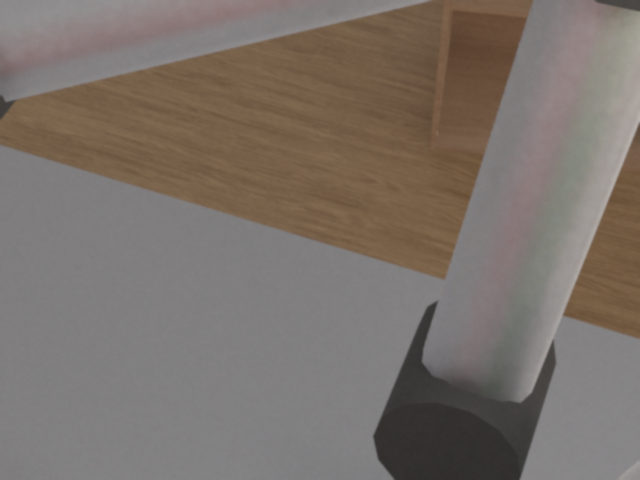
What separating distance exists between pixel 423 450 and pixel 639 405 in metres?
0.300

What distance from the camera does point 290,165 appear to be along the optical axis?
8.036ft

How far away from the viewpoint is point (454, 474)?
89.1 centimetres

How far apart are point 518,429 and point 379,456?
0.269 ft

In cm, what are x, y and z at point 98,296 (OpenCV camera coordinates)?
(-16.4, 4.2, 119.8)

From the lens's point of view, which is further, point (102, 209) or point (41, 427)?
point (102, 209)

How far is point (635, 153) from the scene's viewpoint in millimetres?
2483

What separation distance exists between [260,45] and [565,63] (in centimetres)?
199.0

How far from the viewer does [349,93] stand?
8.486ft

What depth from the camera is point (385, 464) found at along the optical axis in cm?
90.4

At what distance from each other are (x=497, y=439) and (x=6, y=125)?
1.760 meters

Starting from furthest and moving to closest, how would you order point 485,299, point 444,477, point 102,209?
1. point 102,209
2. point 444,477
3. point 485,299

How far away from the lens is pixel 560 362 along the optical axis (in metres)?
1.163

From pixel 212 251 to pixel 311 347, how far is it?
0.410 feet

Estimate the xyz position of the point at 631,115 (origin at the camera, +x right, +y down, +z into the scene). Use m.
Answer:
(0.141, -0.056, 0.734)

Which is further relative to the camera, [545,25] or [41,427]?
[41,427]

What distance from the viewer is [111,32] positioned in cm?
77.9

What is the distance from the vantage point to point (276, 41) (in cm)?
268.5

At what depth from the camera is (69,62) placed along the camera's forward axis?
801 mm

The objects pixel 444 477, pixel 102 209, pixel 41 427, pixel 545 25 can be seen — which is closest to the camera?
pixel 545 25

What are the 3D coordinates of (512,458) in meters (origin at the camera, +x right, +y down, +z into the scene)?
(0.103, 0.117, 0.867)

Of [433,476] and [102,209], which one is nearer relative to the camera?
[433,476]

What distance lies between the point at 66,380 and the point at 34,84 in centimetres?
36.2
